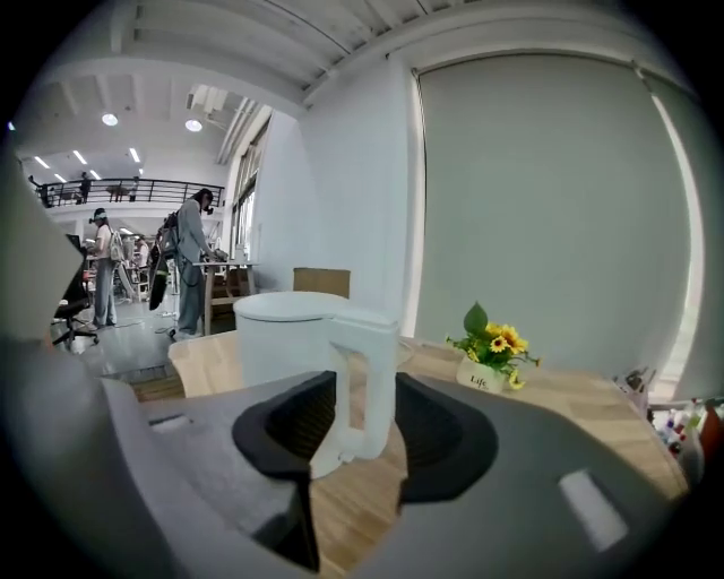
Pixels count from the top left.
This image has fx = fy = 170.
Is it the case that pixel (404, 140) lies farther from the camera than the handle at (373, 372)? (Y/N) Y
